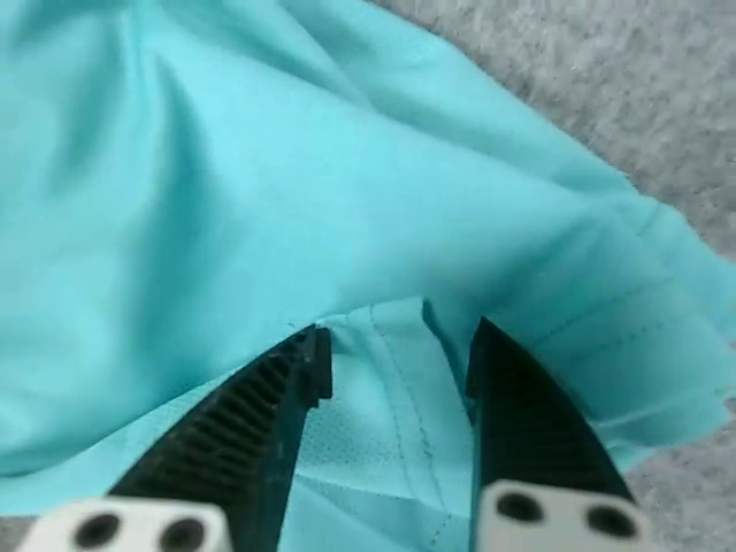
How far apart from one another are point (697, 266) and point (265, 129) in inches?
4.13

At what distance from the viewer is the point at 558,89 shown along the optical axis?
11.9cm

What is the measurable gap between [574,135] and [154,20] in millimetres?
99

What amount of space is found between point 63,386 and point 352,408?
0.083 m

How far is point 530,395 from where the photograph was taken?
3.98 inches

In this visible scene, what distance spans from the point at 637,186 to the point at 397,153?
60mm

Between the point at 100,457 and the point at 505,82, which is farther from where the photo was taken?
the point at 100,457

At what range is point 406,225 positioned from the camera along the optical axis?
0.125 metres

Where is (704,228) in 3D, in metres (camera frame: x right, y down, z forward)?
(0.086, -0.010, 0.132)

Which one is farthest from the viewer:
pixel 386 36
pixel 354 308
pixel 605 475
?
pixel 354 308

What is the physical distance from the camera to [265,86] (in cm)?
11.9

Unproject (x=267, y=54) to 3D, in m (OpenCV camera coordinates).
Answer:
(-0.021, -0.049, 0.119)

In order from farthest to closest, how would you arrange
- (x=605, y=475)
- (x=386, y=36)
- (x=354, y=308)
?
(x=354, y=308)
(x=386, y=36)
(x=605, y=475)

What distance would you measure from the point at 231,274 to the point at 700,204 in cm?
11.9

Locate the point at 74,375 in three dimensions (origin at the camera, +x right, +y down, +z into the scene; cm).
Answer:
(-8.1, 3.0, 14.7)

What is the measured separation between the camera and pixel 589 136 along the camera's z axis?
4.80 inches

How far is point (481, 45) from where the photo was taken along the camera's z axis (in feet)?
0.378

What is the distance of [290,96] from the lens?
11.8 cm

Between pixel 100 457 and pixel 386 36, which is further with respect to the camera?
pixel 100 457

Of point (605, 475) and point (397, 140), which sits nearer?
point (605, 475)

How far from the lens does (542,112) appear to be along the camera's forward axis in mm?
119

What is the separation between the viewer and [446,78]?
115 millimetres
